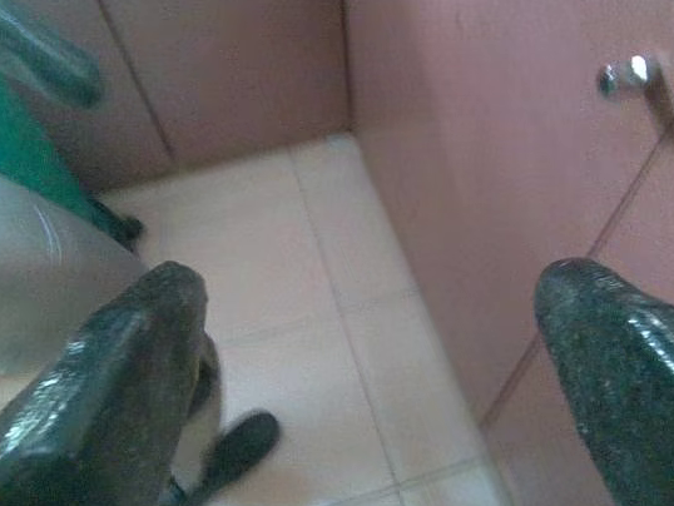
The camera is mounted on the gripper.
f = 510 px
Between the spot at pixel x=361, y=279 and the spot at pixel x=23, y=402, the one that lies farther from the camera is the spot at pixel x=361, y=279.
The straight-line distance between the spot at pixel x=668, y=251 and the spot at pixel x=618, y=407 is 0.226 metres.
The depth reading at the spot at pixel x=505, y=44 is 0.363 metres.
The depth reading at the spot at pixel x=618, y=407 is 0.074 metres.
